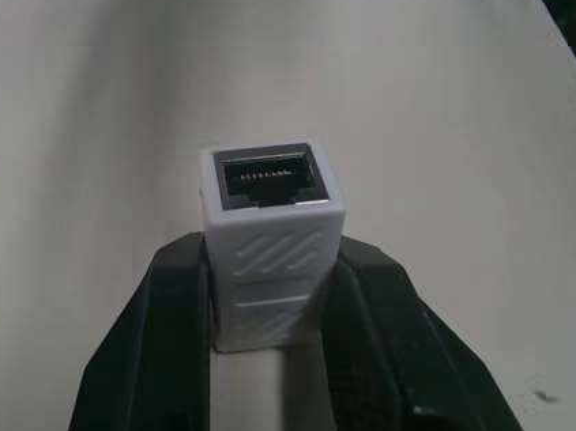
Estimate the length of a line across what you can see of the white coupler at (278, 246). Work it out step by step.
Actual size ≈ 2.0 cm
Edge pixels: (208, 253), (339, 240)
Apparent size = √((339 - 208)² + (253 - 240)²) = 132 px
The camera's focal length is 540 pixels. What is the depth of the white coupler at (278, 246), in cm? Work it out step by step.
Distance from the camera = focal length × actual size / apparent size = 540 × 2.0 / 132 = 8.2 cm
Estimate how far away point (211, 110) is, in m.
0.143
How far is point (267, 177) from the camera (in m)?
0.084
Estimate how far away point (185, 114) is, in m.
0.141
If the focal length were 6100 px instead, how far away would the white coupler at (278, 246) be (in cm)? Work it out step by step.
Distance from the camera = focal length × actual size / apparent size = 6100 × 2.0 / 132 = 92.4 cm
